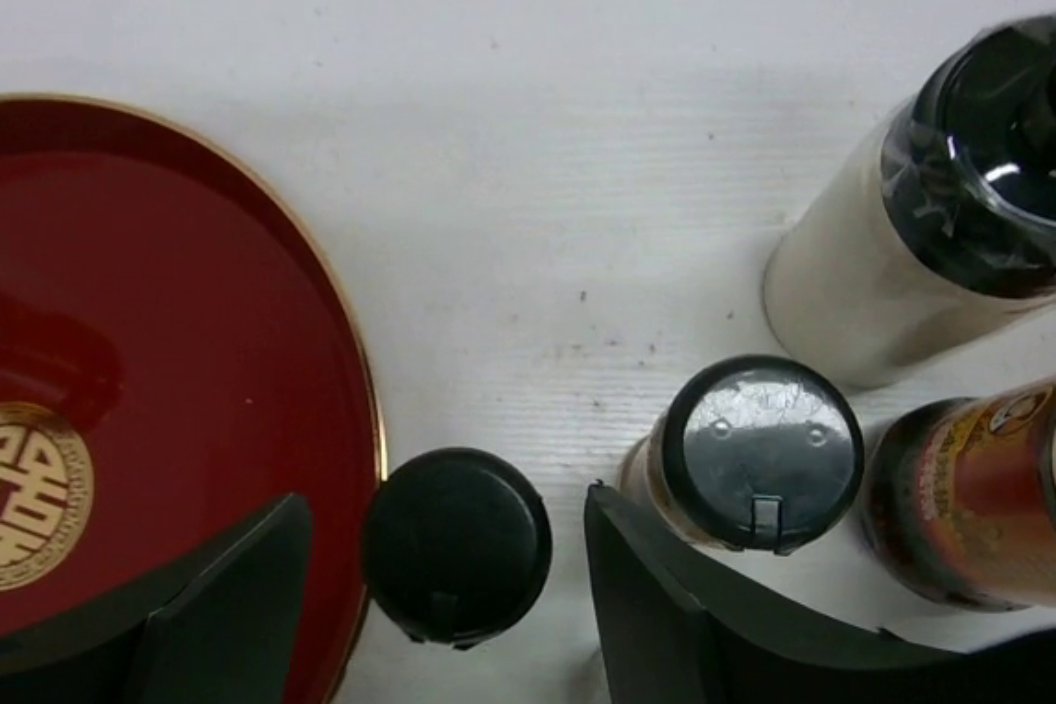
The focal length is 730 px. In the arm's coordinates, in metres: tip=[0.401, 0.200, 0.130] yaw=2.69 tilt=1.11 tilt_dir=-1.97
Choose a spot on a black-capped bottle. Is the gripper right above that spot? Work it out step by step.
Black-capped bottle: pixel (457, 546)
Going straight down, the gripper lands at: (447, 509)
Error right in the image ≈ 0.003 m
Error up in the image ≈ -0.008 m
Image right, in the arm's axes = (cos(yaw), sin(yaw)) = (cos(2.69), sin(2.69)) = (-0.900, 0.436)
Image up, in the arm's axes = (-sin(yaw), cos(yaw)) = (-0.436, -0.900)
Move = error right × image right + error up × image up = 0.003 × (-0.900, 0.436) + (-0.008) × (-0.436, -0.900) = (0.001, 0.009) m
Target = tip + move = (0.401, 0.200) + (0.001, 0.009) = (0.402, 0.209) m
Length of the move = √(0.001² + 0.009²) = 0.009 m
Lined up (within 0.02 m)? 0.009 < 0.02, so yes
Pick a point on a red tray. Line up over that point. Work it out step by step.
Red tray: pixel (153, 316)
Going straight down, the gripper lands at: (447, 509)
Error right in the image ≈ -0.127 m
Error up in the image ≈ 0.086 m
Image right, in the arm's axes = (cos(yaw), sin(yaw)) = (cos(2.69), sin(2.69)) = (-0.900, 0.436)
Image up, in the arm's axes = (-sin(yaw), cos(yaw)) = (-0.436, -0.900)
Move = error right × image right + error up × image up = -0.127 × (-0.900, 0.436) + 0.086 × (-0.436, -0.900) = (0.077, -0.133) m
Target = tip + move = (0.401, 0.200) + (0.077, -0.133) = (0.478, 0.067) m
Length of the move = √(0.077² + (-0.133)²) = 0.154 m
Lined up already (within 0.02 m)? 0.154 ≥ 0.02, so no
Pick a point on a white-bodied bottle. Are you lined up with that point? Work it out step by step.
White-bodied bottle: pixel (909, 223)
Going straight down, the gripper lands at: (447, 509)
Error right in the image ≈ 0.106 m
Error up in the image ≈ 0.065 m
Image right, in the arm's axes = (cos(yaw), sin(yaw)) = (cos(2.69), sin(2.69)) = (-0.900, 0.436)
Image up, in the arm's axes = (-sin(yaw), cos(yaw)) = (-0.436, -0.900)
Move = error right × image right + error up × image up = 0.106 × (-0.900, 0.436) + 0.065 × (-0.436, -0.900) = (-0.124, -0.012) m
Target = tip + move = (0.401, 0.200) + (-0.124, -0.012) = (0.277, 0.188) m
Length of the move = √((-0.124)² + (-0.012)²) = 0.125 m
Lined up (within 0.02 m)? 0.125 ≥ 0.02, so no
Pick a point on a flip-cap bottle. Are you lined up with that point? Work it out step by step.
Flip-cap bottle: pixel (762, 454)
Going straight down, the gripper lands at: (447, 509)
Error right in the image ≈ 0.065 m
Error up in the image ≈ 0.010 m
Image right, in the arm's axes = (cos(yaw), sin(yaw)) = (cos(2.69), sin(2.69)) = (-0.900, 0.436)
Image up, in the arm's axes = (-sin(yaw), cos(yaw)) = (-0.436, -0.900)
Move = error right × image right + error up × image up = 0.065 × (-0.900, 0.436) + 0.010 × (-0.436, -0.900) = (-0.063, 0.019) m
Target = tip + move = (0.401, 0.200) + (-0.063, 0.019) = (0.338, 0.219) m
Length of the move = √((-0.063)² + 0.019²) = 0.066 m
Lined up (within 0.02 m)? 0.066 ≥ 0.02, so no
